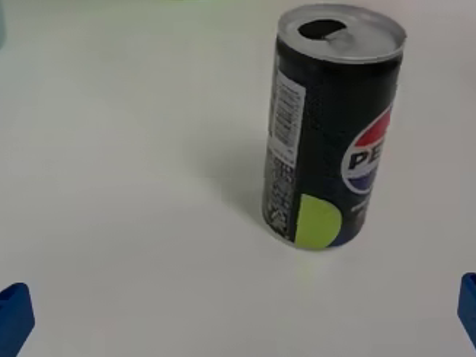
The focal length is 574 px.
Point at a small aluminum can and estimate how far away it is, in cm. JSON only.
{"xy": [332, 126], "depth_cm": 22.9}
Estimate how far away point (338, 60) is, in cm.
21.4
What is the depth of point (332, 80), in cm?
21.7
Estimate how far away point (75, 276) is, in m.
0.253
